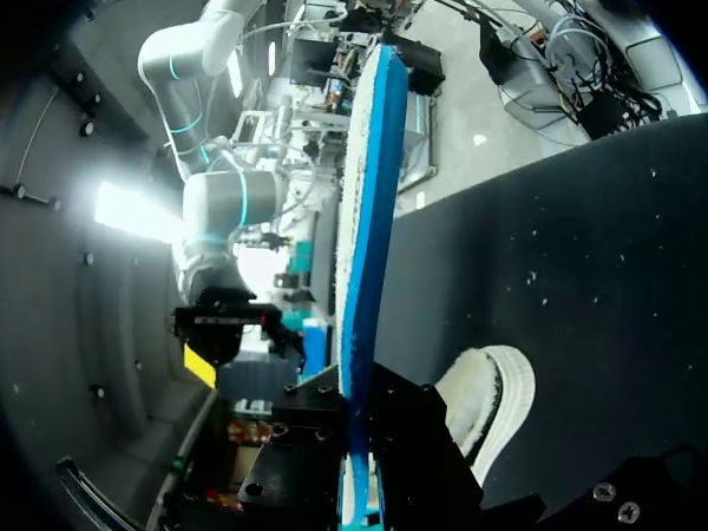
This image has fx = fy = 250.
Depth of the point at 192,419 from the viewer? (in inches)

Approximately 116.1 inches

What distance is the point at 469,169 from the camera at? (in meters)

Approximately 1.281 meters

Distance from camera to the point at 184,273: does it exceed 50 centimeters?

No

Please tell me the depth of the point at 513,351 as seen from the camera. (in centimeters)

Approximately 17.7 centimeters

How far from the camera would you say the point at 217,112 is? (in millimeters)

Approximately 3384 millimeters

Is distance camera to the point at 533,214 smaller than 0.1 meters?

No

